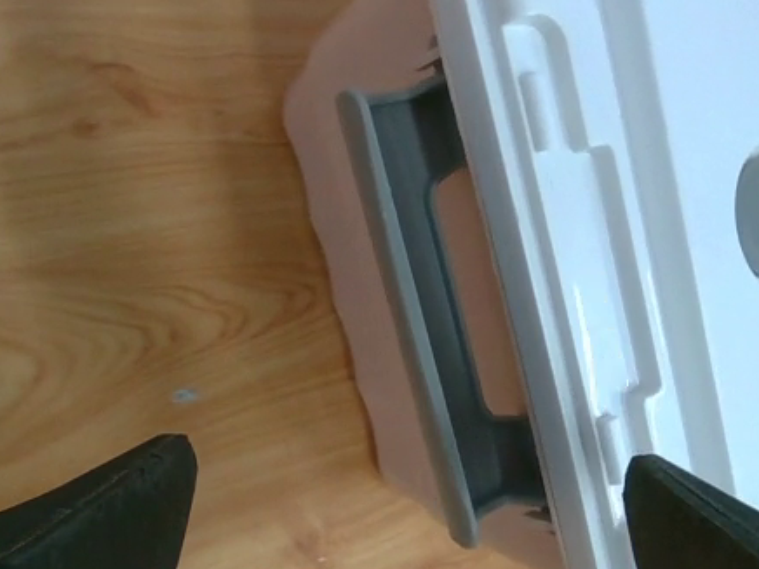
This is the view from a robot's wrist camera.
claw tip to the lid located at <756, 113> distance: 12cm
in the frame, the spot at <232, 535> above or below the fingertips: below
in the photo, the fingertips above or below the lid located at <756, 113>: below
